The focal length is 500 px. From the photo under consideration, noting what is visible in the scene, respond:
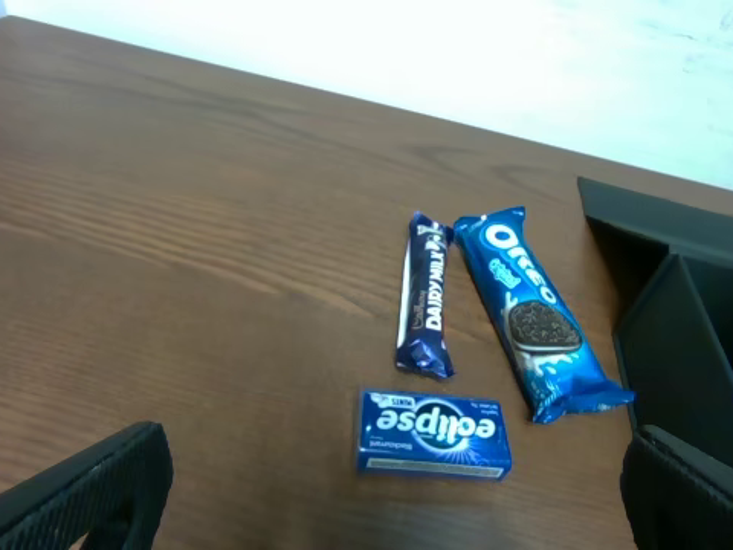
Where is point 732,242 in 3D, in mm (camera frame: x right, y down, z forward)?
(369, -33, 476)

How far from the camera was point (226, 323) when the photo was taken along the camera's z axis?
308 mm

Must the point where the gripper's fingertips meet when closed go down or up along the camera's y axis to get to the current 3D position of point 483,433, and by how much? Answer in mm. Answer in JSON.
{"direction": "down", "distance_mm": 47}

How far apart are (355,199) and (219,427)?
0.770 feet

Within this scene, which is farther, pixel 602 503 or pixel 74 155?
pixel 74 155

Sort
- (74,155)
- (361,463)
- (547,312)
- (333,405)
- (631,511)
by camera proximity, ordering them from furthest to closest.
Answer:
1. (74,155)
2. (547,312)
3. (333,405)
4. (361,463)
5. (631,511)

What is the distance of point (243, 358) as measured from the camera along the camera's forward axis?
0.953ft

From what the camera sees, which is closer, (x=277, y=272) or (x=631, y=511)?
(x=631, y=511)

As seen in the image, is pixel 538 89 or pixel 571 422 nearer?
pixel 571 422

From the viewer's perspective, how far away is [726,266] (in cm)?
28.8

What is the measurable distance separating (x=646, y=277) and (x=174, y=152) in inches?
16.66

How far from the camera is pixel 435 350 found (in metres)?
0.286

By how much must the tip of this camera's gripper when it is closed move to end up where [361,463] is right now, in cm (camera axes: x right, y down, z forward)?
(-0.6, 5.7, 14.4)

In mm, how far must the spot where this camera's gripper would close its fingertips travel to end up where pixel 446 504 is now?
170

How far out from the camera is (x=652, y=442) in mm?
84

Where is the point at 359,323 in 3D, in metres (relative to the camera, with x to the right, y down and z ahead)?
(-0.004, 0.031, 0.324)

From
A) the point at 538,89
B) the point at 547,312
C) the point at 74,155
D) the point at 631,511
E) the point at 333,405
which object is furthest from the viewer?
the point at 538,89

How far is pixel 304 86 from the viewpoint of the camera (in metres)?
0.603

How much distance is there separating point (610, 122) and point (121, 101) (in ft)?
1.748

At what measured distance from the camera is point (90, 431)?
0.804 ft

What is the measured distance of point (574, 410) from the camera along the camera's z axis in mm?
275

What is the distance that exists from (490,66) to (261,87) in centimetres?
26.4

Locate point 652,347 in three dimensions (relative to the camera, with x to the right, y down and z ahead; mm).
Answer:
(179, 45, 298)

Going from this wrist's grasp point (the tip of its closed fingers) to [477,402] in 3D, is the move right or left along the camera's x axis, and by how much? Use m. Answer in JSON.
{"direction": "right", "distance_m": 0.055}

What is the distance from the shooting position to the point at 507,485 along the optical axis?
0.254 m

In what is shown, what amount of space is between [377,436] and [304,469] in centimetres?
4.1

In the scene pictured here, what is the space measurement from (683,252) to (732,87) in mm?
364
